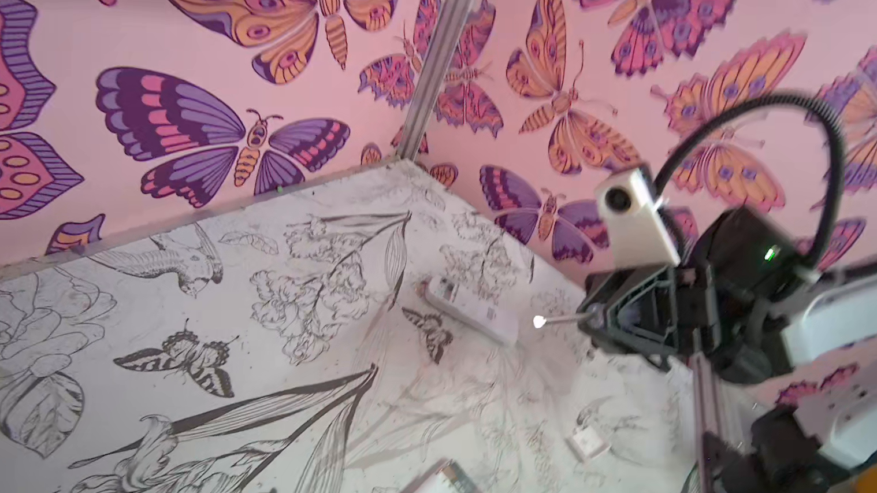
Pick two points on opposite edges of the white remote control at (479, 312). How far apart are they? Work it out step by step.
True size ≈ 14.8 cm
Edge pixels: (427, 285), (518, 333)
Size in pixels = sqrt((518 - 427)^2 + (333 - 285)^2) = 103 px
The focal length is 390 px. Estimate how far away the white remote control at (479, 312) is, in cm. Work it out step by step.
Depth = focal length * true size / size in pixels = 390 * 14.8 / 103 = 56.0 cm
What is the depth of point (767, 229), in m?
0.321
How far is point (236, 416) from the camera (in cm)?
34.6
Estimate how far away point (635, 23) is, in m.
0.630
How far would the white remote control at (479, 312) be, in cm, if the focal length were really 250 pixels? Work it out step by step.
Depth = focal length * true size / size in pixels = 250 * 14.8 / 103 = 35.9 cm
